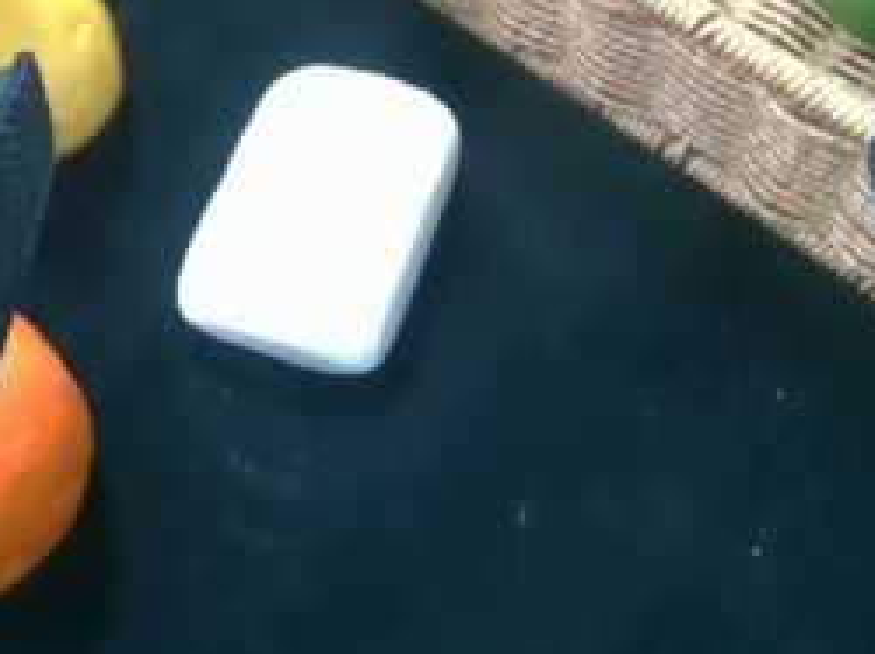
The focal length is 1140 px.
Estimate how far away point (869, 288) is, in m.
0.298
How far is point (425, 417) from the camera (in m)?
0.300
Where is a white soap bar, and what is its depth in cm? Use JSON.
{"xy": [320, 222], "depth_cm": 31.3}
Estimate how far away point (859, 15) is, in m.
0.305
